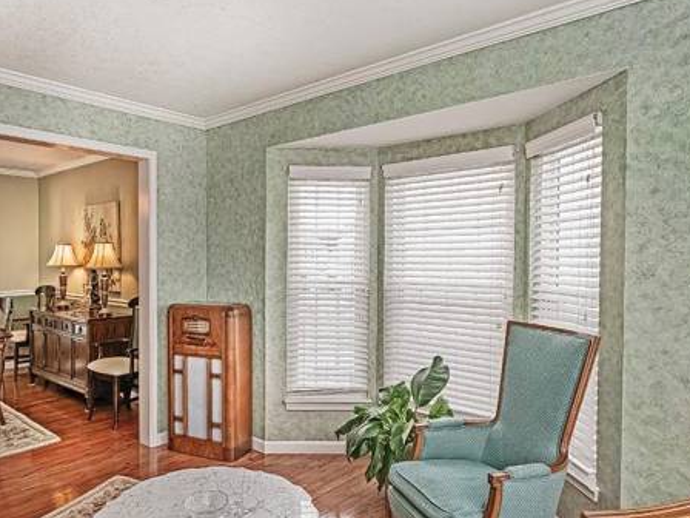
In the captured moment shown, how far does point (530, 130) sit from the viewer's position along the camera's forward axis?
3.43 meters

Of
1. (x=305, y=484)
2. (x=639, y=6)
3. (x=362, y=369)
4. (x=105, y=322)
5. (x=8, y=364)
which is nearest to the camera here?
(x=639, y=6)

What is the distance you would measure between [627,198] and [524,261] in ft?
3.43

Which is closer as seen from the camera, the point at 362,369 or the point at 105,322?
the point at 362,369

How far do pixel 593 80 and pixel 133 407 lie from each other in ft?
15.0

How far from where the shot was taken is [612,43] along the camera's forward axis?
2.57 meters

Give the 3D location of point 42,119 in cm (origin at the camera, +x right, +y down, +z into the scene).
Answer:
(-203, -94, 329)

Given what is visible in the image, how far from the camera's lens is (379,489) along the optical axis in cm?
318

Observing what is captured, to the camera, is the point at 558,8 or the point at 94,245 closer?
the point at 558,8

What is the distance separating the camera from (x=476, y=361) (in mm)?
3684

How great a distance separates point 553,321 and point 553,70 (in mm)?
1379

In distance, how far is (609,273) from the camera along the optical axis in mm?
2681

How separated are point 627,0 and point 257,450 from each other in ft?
11.6

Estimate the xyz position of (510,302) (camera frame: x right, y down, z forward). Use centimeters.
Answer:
(103, 28, 354)

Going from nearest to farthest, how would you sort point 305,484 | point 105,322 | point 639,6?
point 639,6 → point 305,484 → point 105,322

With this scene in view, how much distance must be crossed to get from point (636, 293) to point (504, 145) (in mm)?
1400

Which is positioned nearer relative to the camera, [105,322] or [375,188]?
[375,188]

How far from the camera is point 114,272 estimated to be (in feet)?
18.6

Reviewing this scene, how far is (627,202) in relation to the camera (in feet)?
8.25

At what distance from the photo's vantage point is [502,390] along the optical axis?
9.31 ft

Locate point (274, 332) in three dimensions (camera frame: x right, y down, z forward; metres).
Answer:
(-0.55, 0.56, 3.97)

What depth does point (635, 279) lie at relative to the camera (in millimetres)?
2490

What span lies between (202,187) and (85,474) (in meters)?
2.35
